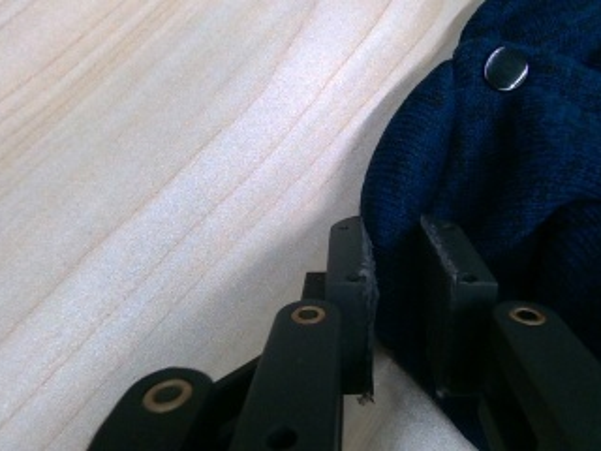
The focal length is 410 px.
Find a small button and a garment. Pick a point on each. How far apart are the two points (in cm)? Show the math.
Small button: pixel (504, 68), depth ≈ 9.4 cm
Garment: pixel (586, 168), depth ≈ 8.5 cm
Offset across the image ≈ 2.8 cm
Depth offset = 9.4 − 8.5 = 0.9 cm
Distance = √(offset across the image² + depth offset²) = √(2.8² + 0.9²) = 2.9 cm
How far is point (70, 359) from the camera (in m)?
0.10
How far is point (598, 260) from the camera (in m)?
0.08
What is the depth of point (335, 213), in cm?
11.8
